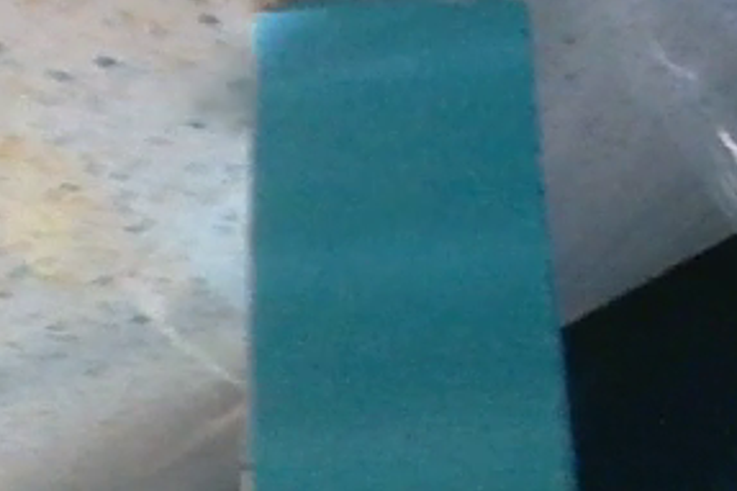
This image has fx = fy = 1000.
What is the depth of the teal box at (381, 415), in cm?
8.6
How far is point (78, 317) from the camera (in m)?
0.166
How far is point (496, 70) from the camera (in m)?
0.095
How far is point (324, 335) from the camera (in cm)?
8.9
